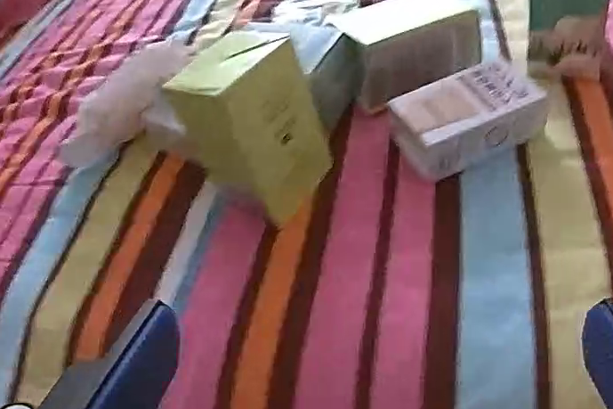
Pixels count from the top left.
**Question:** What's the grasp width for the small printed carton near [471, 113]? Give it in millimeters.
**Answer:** I'd estimate 50 millimeters.

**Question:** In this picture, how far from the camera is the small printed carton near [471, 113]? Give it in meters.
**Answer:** Close to 0.284 meters.

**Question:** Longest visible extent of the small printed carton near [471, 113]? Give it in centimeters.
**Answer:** 8.3 centimeters or so.

